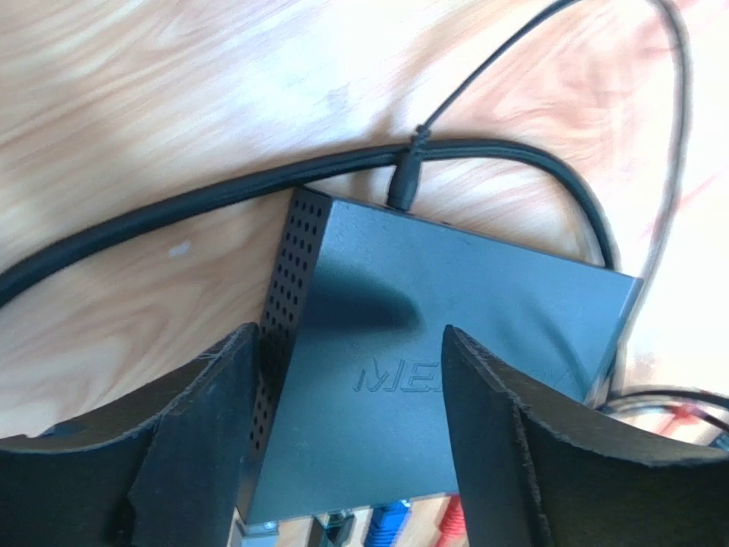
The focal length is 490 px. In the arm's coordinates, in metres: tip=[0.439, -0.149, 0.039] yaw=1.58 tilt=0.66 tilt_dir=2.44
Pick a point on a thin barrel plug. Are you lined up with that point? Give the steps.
Thin barrel plug: pixel (405, 181)
Where the gripper would land if it went straight down: (350, 341)
Offset right in the image ≈ 0.028 m
Offset up in the image ≈ 0.043 m
Image right, in the arm's axes = (cos(yaw), sin(yaw)) = (cos(1.58), sin(1.58)) = (-0.009, 1.000)
Image up, in the arm's axes = (-sin(yaw), cos(yaw)) = (-1.000, -0.009)
Move = offset right · image right + offset up · image up = 0.028 · (-0.009, 1.000) + 0.043 · (-1.000, -0.009) = (-0.043, 0.028) m
Target = tip + move = (0.439, -0.149) + (-0.043, 0.028) = (0.396, -0.121) m
Distance to move = √((-0.043)² + 0.028²) = 0.051 m
Lined up (within 0.02 m)? 0.051 ≥ 0.02, so no
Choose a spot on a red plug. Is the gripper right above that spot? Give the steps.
Red plug: pixel (447, 522)
Where the gripper would land if it went straight down: (350, 341)
Offset right in the image ≈ 0.079 m
Offset up in the image ≈ -0.151 m
Image right, in the arm's axes = (cos(yaw), sin(yaw)) = (cos(1.58), sin(1.58)) = (-0.009, 1.000)
Image up, in the arm's axes = (-sin(yaw), cos(yaw)) = (-1.000, -0.009)
Move = offset right · image right + offset up · image up = 0.079 · (-0.009, 1.000) + (-0.151) · (-1.000, -0.009) = (0.150, 0.080) m
Target = tip + move = (0.439, -0.149) + (0.150, 0.080) = (0.589, -0.069) m
Distance to move = √(0.150² + 0.080²) = 0.170 m
Lined up (within 0.02 m)? 0.170 ≥ 0.02, so no
